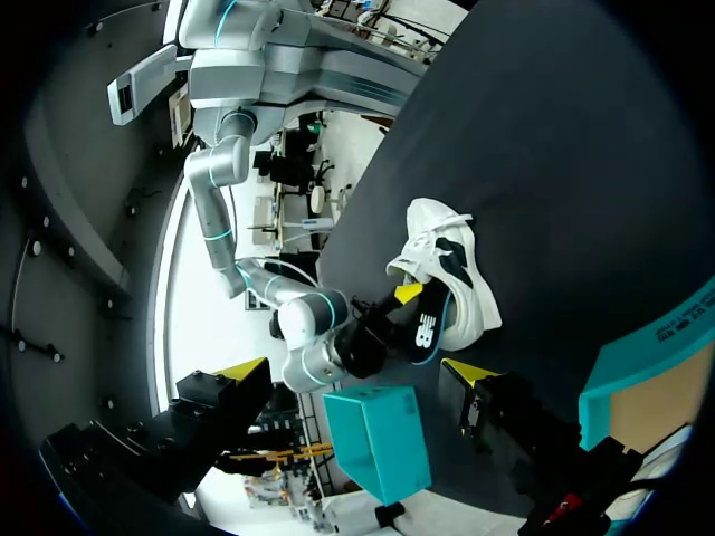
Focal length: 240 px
1. How far from the camera would you say the surface at (486, 158) is in centimeters? Roughly is fine. Use a full sentence.
Looking through the camera, the surface at (486, 158) is about 32cm away.
2. Report the depth value at the surface at (427, 411). I need it in centimeters. Roughly is fine. Use a full sentence.
The distance from the camera to the surface at (427, 411) comes out to 46cm.
3. Is the surface at (285, 109) more remote from the camera than the surface at (436, 274)? (Y/N)
Y
4. What's the camera's distance to the surface at (213, 189) in centimeters? Roughly is fine. Use a full sentence.
Relative to the camera, the surface at (213, 189) sits at a depth of 54cm.
5. For this image, determine the depth of the surface at (318, 211). I need it in centimeters. Roughly is fine. Use a full sentence.
The camera is separated from the surface at (318, 211) by 269cm.
